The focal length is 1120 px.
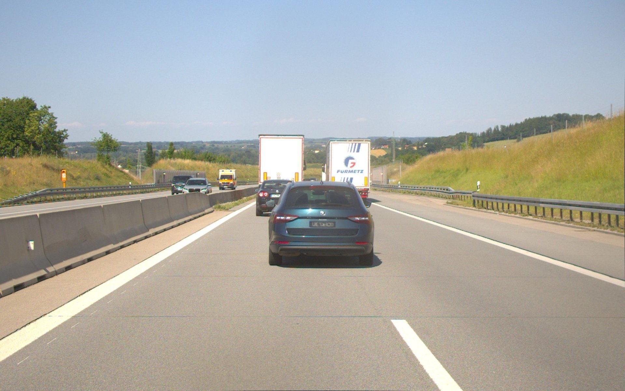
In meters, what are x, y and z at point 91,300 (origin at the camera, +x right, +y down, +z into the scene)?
(-2.70, 1.34, 13.79)

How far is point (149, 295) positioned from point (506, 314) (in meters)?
4.69

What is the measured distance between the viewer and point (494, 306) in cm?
1338

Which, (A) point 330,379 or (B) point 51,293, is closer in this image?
(A) point 330,379

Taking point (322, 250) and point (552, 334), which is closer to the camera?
point (552, 334)

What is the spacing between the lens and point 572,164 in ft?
176

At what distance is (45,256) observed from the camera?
17.2m

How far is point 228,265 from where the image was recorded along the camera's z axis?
1911 centimetres

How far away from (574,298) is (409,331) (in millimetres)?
3910

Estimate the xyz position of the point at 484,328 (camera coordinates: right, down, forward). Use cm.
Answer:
(180, 140, 1150)

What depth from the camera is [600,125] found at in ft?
218

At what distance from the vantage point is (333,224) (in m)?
17.1

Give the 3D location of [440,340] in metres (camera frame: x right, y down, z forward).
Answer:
(1.23, 1.41, 10.59)

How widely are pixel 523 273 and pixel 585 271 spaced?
1271 millimetres

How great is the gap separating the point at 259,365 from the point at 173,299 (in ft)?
16.5

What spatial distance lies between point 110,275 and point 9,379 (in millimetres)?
8968

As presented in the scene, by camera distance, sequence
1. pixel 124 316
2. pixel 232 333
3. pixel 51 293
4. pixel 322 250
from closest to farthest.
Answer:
1. pixel 232 333
2. pixel 124 316
3. pixel 51 293
4. pixel 322 250

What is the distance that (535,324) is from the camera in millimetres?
11784

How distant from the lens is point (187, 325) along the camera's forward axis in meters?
11.6

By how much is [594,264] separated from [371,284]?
611cm

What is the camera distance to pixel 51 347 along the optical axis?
9992mm

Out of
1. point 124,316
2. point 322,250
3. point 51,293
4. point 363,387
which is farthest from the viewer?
point 322,250

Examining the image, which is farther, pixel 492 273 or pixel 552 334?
pixel 492 273
